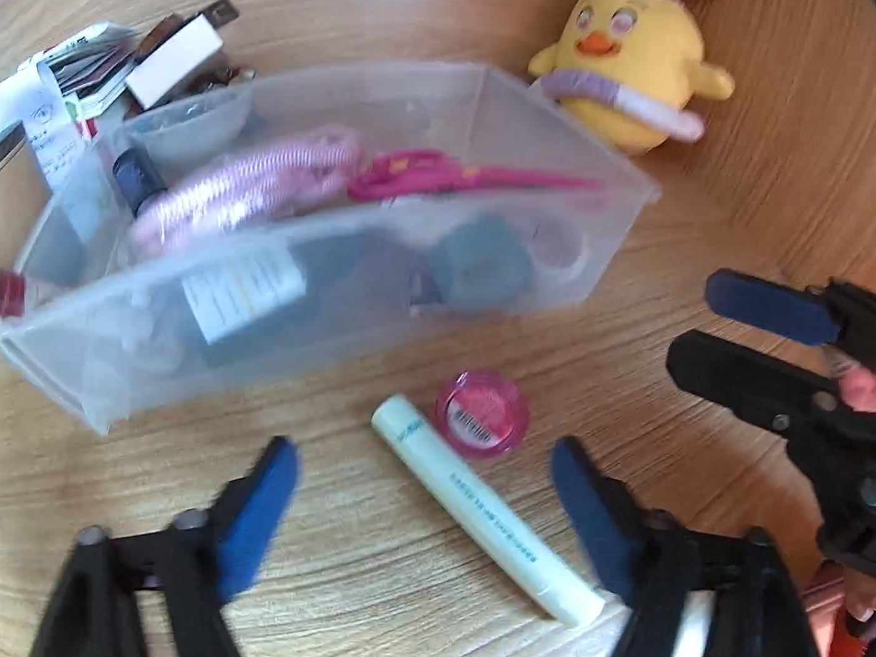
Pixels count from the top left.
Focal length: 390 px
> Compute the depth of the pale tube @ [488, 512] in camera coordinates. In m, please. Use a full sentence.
The camera is separated from the pale tube @ [488, 512] by 0.113 m.
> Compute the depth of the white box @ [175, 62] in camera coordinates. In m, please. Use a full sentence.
The camera is separated from the white box @ [175, 62] by 0.169 m.
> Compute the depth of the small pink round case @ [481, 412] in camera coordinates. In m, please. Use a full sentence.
The camera is separated from the small pink round case @ [481, 412] by 0.139 m.
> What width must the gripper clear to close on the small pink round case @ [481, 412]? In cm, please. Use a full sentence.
The breadth of the small pink round case @ [481, 412] is about 3.5 cm.
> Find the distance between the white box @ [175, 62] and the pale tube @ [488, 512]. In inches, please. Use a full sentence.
The segment joining the white box @ [175, 62] and the pale tube @ [488, 512] has a length of 12.5 in.
